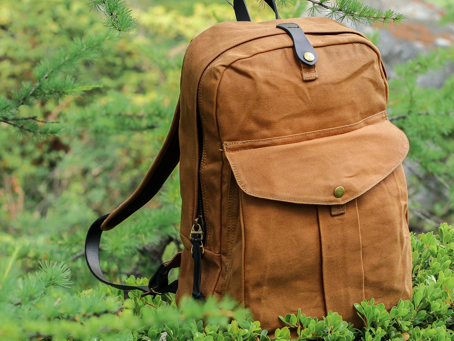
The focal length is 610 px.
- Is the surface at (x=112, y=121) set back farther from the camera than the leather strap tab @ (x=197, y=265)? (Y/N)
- Y
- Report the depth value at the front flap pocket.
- 756 millimeters
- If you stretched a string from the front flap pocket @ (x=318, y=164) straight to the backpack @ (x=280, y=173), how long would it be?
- 52 millimeters
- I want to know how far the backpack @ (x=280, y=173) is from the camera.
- 738 millimeters
